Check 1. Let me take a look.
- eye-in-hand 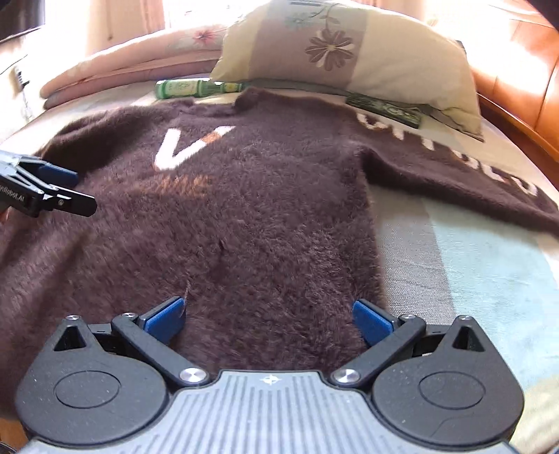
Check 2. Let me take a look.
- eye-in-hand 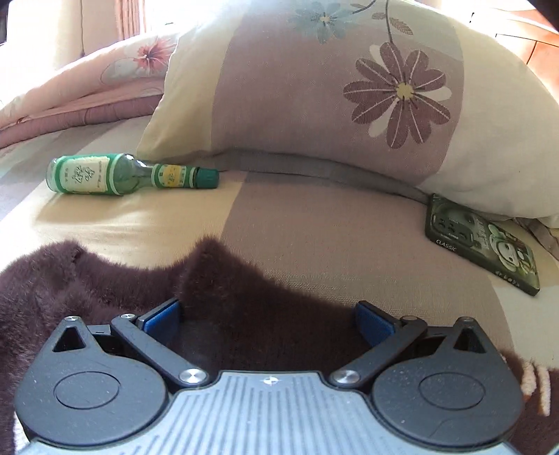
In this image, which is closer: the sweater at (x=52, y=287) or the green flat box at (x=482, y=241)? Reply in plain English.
Looks like the sweater.
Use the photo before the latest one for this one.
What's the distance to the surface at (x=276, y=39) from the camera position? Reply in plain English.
It's roughly 0.503m from the lens.
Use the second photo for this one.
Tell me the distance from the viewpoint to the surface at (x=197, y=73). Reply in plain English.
Around 0.243m.
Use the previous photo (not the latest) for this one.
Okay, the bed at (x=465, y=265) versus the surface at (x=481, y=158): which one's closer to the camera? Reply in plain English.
The bed at (x=465, y=265), it seems.
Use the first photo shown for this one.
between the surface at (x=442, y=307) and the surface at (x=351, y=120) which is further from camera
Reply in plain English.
My answer is the surface at (x=351, y=120).
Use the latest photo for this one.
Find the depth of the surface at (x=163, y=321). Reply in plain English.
It's roughly 0.115m from the lens.
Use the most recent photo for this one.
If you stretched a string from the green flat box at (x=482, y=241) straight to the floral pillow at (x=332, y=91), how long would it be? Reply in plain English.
Estimated: 0.219m.
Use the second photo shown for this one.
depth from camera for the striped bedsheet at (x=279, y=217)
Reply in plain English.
0.227m from the camera.
